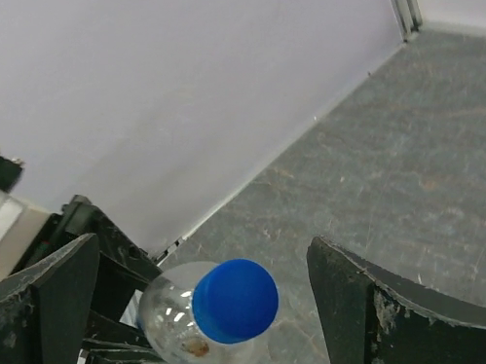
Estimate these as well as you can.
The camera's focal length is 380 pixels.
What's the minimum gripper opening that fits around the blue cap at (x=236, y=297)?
0.032 m.
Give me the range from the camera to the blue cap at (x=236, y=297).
0.138 m.
